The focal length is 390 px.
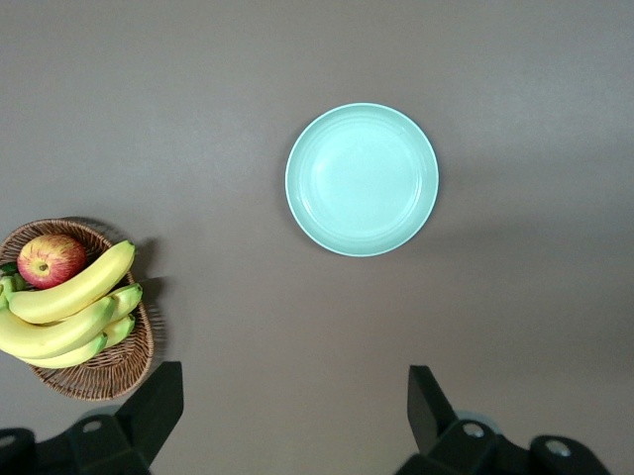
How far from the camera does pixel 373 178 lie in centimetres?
51.6

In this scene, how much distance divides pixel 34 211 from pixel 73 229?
8.6 cm

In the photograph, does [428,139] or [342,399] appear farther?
[342,399]

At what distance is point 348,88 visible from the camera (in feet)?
1.645

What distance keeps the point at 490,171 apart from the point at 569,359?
0.309 m

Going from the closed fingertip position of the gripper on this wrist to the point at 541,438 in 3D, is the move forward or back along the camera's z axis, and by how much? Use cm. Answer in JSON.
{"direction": "back", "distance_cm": 6.5}

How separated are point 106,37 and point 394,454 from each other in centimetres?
73.9

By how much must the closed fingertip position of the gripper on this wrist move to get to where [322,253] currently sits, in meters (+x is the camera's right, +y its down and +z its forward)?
(0.014, -0.045, 0.383)

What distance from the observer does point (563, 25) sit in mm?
477

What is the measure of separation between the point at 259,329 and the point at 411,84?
0.404 m

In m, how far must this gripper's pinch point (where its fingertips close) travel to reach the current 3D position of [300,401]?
0.473

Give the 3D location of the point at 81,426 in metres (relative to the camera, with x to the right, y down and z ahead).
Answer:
(-0.065, 0.050, 0.104)

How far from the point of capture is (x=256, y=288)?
563 millimetres

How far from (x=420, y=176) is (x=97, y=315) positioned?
0.451 meters

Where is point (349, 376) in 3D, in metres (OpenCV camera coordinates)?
(0.044, 0.206, 0.586)

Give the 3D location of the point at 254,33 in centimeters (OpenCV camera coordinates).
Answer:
(-8.5, -26.9, 49.2)

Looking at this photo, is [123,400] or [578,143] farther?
[123,400]

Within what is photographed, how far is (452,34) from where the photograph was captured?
483 mm

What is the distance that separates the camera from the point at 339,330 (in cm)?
57.0

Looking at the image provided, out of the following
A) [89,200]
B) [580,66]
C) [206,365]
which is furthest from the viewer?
[206,365]

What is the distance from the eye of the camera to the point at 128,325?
20.93 inches

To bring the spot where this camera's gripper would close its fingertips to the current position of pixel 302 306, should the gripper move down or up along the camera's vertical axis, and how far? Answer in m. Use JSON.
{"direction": "down", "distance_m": 0.033}

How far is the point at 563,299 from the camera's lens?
0.548m

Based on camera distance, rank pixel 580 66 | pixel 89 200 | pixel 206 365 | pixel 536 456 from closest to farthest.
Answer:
pixel 536 456 < pixel 580 66 < pixel 89 200 < pixel 206 365

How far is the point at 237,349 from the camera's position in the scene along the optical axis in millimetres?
584

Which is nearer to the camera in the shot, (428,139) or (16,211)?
(428,139)

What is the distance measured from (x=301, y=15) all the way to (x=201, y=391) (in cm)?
56.1
